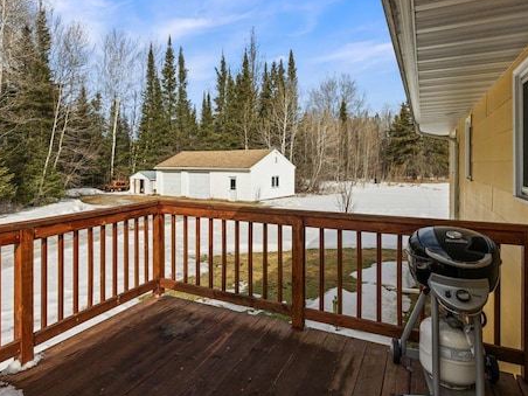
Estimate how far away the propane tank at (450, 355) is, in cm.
180.5
